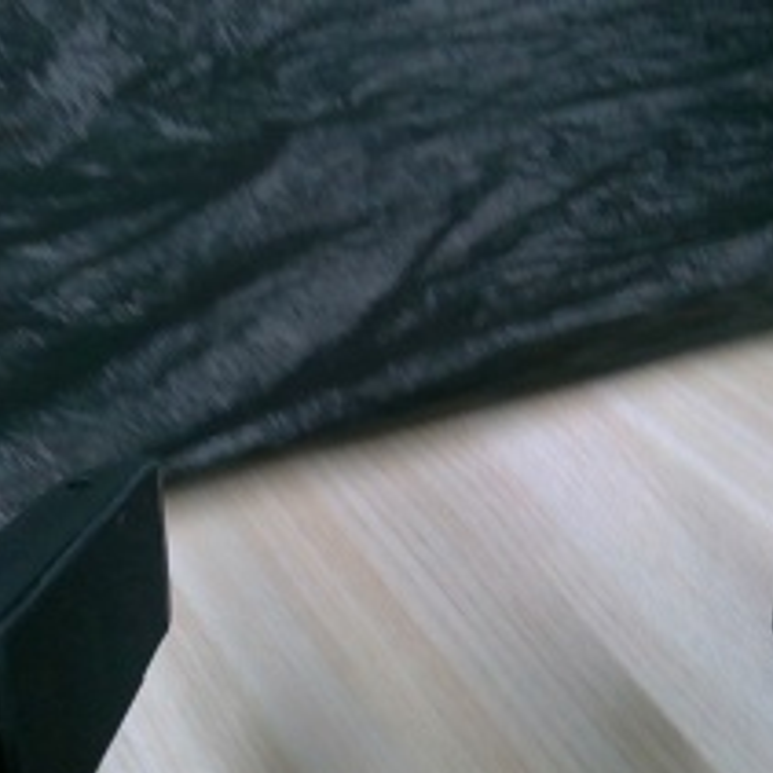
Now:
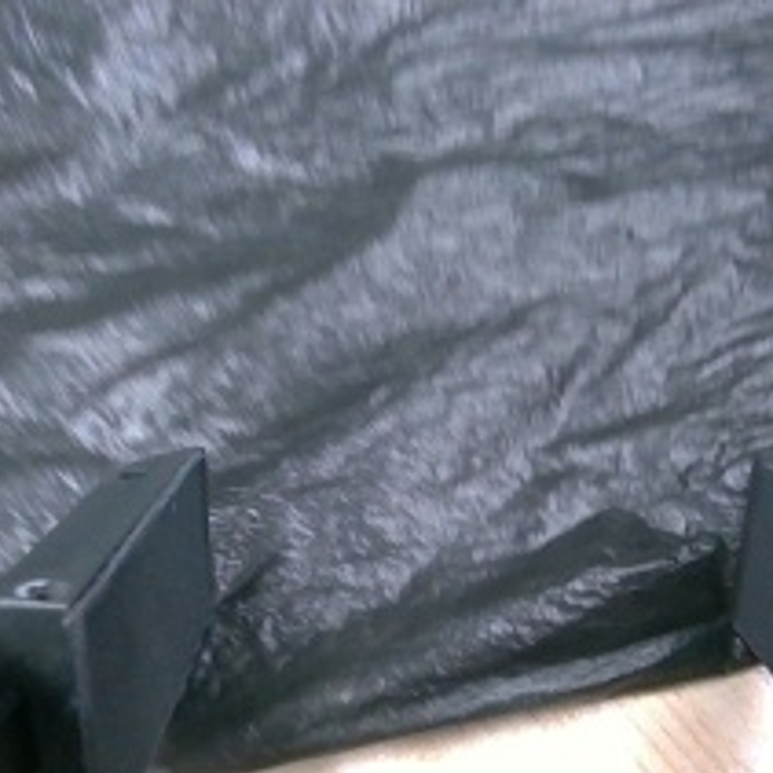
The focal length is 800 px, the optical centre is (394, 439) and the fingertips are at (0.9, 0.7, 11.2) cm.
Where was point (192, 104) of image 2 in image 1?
[125, 94]
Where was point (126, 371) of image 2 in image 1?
[76, 267]
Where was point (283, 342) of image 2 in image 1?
[193, 243]
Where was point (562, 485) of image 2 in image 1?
[392, 318]
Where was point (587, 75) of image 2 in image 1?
[422, 61]
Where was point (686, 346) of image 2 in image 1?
[485, 228]
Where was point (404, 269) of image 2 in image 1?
[282, 193]
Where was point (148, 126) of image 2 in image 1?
[92, 110]
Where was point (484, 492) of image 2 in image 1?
[336, 325]
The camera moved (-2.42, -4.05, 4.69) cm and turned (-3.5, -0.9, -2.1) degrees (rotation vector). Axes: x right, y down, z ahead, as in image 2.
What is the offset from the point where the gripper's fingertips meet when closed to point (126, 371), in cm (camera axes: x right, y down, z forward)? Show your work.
In image 1: (76, 267)
Lens distortion: small
With the camera's turn undone = (76, 267) rotated by (3.5, 0.9, 2.1) degrees = (93, 205)
Shift in y = 205 - 371 = -166 px
Pixels from centre = 205 - 439 = -234 px
Depth = (focal length * move down - pixels from centre * move ahead) / shift = (800 * (-4.05) - (-234) * 4.69) / (-166) = (-3240 - (-1097.46)) / (-166) = -2142.54 / (-166) = 12.9 cm
Right of the camera = (x - centre x) * depth / focal length = (126 - 394) * 12.9 / 800 = -4.3 cm
Down from the camera = (y - centre y) * depth / focal length = (371 - 439) * 12.9 / 800 = -1.1 cm
From the fingertips = (right, down, depth) - fingertips = (-4.3, -1.1, 12.9) - (0.9, 0.7, 11.2) = (-5.2, -1.8, 1.7) cm
Between the fingers? no
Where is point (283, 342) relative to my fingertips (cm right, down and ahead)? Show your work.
In image 1: (193, 243)
Lens distortion: small
With the camera's turn undone = (193, 243) rotated by (3.5, 0.9, 2.1) degrees = (211, 184)
Shift in y = 184 - 342 = -158 px
Pixels from centre = 184 - 439 = -255 px
Depth = (focal length * move down - pixels from centre * move ahead) / shift = (800 * (-4.05) - (-255) * 4.69) / (-158) = (-3240 - (-1195.95)) / (-158) = -2044.05 / (-158) = 12.9 cm
Right of the camera = (x - centre x) * depth / focal length = (283 - 394) * 12.9 / 800 = -1.8 cm
Down from the camera = (y - centre y) * depth / focal length = (342 - 439) * 12.9 / 800 = -1.6 cm
From the fingertips = (right, down, depth) - fingertips = (-1.8, -1.6, 12.9) - (0.9, 0.7, 11.2) = (-2.7, -2.3, 1.7) cm
Between the fingers? no
